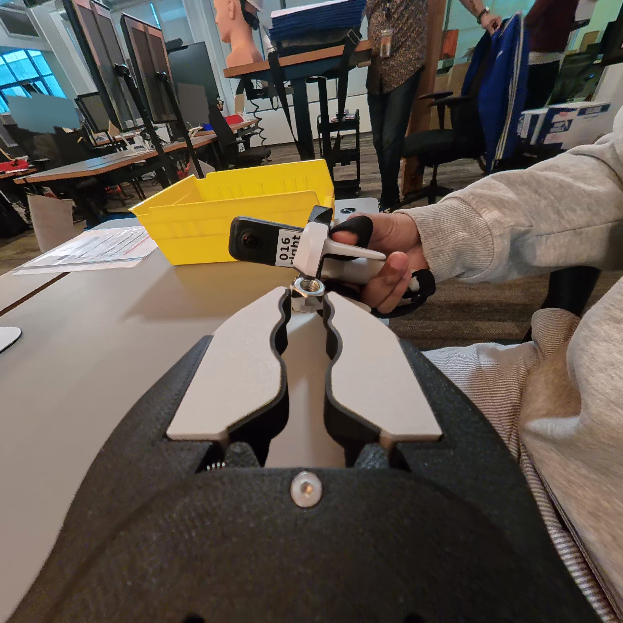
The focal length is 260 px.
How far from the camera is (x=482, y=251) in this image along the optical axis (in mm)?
263

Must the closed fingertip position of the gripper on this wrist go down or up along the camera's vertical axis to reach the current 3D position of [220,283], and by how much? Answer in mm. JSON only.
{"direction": "up", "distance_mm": 33}

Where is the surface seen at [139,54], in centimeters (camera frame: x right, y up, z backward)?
(-66.1, 98.6, -100.4)

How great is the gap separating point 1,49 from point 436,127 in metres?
7.759

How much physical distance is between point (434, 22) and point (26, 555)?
300.0cm

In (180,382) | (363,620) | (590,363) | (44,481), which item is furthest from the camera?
(44,481)

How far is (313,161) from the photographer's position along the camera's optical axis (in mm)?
495

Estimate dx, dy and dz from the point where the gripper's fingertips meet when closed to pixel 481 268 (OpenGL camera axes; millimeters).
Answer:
(179, 36, -130)

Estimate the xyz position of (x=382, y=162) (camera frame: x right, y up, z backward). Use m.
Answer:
(0.521, 1.097, -1.922)

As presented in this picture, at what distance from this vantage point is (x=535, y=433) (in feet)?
0.652

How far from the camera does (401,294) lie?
0.229 m

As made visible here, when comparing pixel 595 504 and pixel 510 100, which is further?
pixel 510 100

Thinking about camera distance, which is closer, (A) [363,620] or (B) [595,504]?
(A) [363,620]

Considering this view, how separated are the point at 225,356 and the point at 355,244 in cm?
14.3

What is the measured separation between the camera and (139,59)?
1.005 metres

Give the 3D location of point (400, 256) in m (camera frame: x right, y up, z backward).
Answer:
(0.071, 0.044, -0.209)

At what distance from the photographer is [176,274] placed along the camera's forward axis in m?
0.438

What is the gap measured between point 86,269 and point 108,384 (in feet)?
1.184

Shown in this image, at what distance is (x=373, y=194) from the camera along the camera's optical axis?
2781 millimetres

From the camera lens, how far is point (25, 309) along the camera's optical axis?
41.1 cm

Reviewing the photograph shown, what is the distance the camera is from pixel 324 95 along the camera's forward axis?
218.4cm

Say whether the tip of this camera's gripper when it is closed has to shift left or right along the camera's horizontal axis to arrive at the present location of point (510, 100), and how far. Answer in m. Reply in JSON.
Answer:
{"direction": "right", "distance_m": 1.096}

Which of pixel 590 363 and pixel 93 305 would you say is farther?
pixel 93 305

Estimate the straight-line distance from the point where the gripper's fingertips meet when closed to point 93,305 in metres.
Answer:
0.413

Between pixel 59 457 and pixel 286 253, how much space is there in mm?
264

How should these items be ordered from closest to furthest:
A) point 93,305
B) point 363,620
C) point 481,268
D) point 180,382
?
1. point 363,620
2. point 180,382
3. point 481,268
4. point 93,305

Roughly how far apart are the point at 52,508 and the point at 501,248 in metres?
0.425
